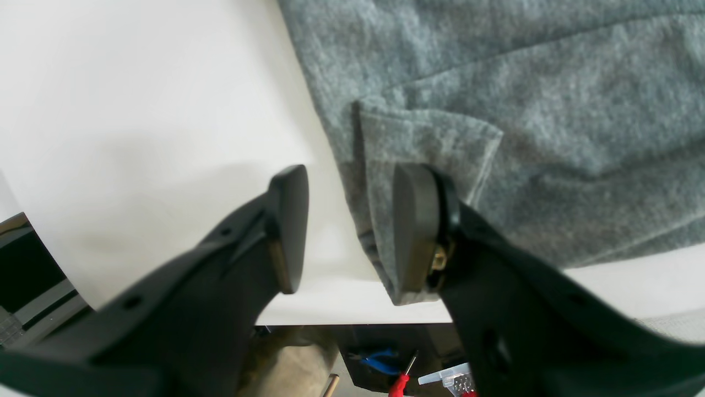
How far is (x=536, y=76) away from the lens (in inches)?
4.43

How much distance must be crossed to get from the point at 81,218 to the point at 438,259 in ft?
1.083

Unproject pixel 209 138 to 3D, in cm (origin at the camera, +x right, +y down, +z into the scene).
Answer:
(-9.5, -4.0, 19.0)

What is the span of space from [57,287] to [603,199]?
1.110m

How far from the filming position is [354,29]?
0.126 meters

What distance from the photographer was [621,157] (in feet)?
0.373

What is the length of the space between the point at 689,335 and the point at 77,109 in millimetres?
386

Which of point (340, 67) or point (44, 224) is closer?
point (340, 67)

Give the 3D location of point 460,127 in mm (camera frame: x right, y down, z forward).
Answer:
(43, -31, 126)

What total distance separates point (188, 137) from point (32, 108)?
0.154 meters

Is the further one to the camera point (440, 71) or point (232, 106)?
point (232, 106)

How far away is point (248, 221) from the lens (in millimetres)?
86

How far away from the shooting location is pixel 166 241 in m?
0.248

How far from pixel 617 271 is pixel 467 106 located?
0.099 m

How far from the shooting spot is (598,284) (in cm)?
13.7

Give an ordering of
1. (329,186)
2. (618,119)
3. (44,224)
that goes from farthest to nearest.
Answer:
1. (44,224)
2. (329,186)
3. (618,119)

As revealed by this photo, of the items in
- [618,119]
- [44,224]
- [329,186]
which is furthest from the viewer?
[44,224]

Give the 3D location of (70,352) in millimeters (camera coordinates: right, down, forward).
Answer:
(-46, 24, 47)

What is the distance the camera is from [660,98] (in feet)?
0.335

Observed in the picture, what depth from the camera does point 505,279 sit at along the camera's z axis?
68 millimetres

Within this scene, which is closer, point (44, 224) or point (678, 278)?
point (678, 278)

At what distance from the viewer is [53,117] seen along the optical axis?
0.747 ft

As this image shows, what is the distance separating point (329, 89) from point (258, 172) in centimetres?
8.0
